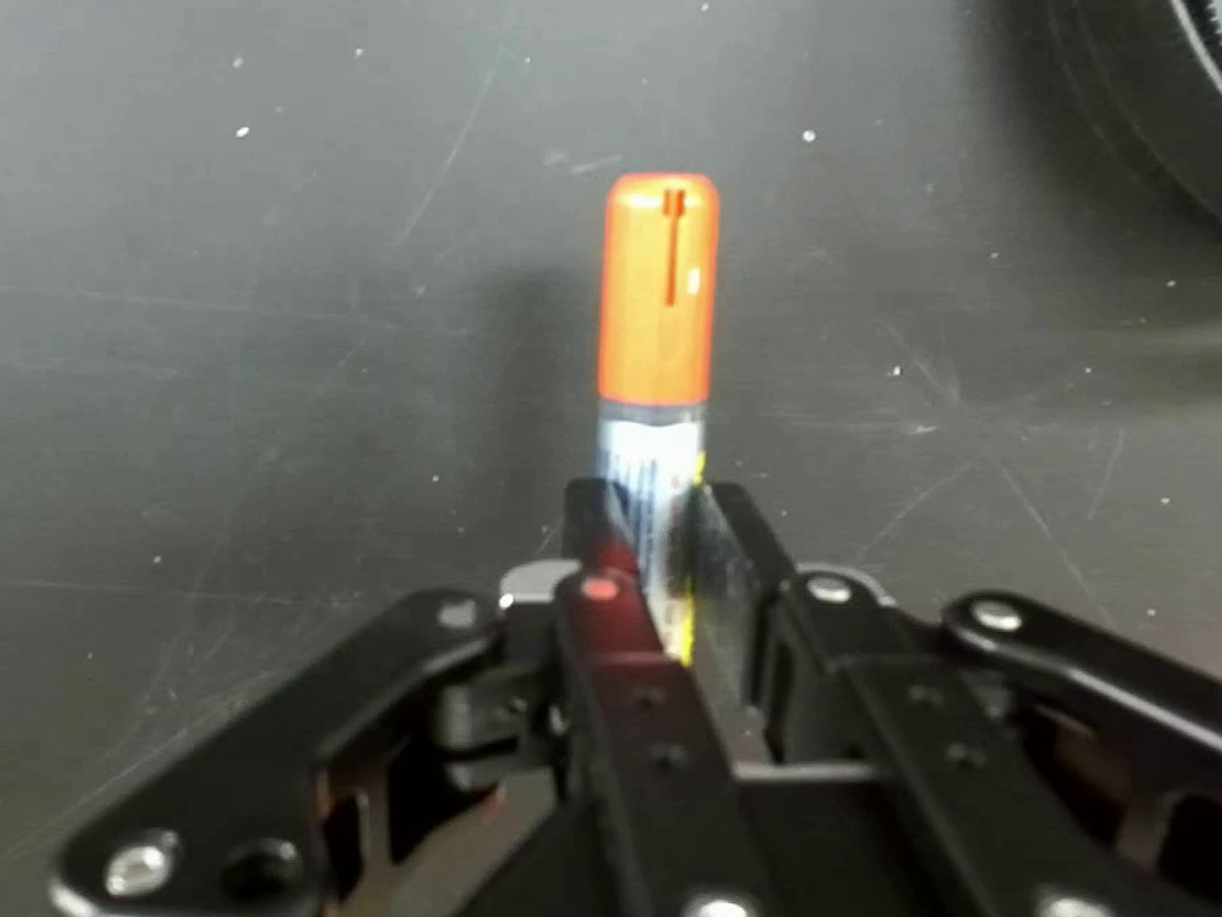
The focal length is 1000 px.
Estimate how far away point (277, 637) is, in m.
0.238
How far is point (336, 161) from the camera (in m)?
0.208
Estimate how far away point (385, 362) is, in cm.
22.2
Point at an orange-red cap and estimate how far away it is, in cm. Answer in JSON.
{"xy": [662, 213], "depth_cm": 15.8}
